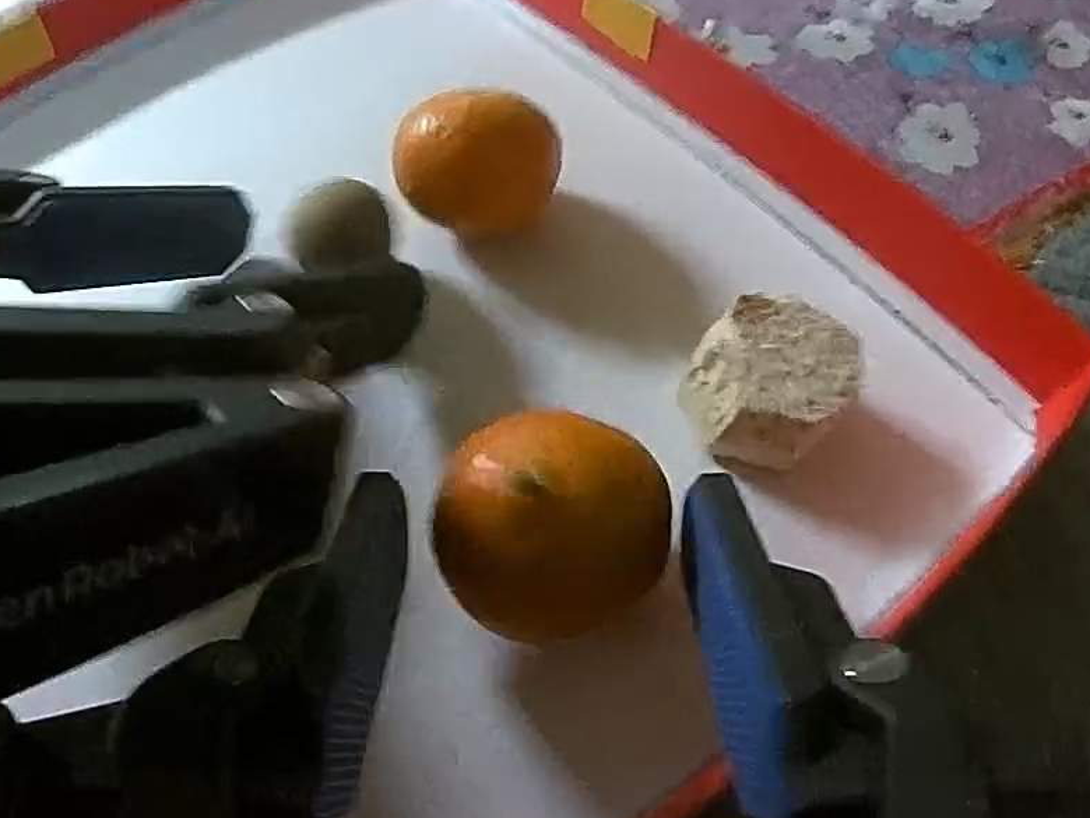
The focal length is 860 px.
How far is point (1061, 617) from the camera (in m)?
0.12
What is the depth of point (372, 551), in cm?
10.0
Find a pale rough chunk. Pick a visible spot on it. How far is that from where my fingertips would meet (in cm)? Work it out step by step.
Where the fingertips would meet: pixel (539, 520), depth ~ 12.9 cm
Pale rough chunk: pixel (776, 362), depth ~ 13.5 cm
Forward = object depth - fingertip depth = 13.5 - 12.9 = 0.6 cm
Right of the fingertips ~ 3.8 cm
Down from the fingertips ~ -2.4 cm
Distance = sqrt(forward**2 + right**2 + down**2) = sqrt(0.6**2 + 3.8**2 + (-2.4)**2) = 4.5 cm
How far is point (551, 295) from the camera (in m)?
0.17
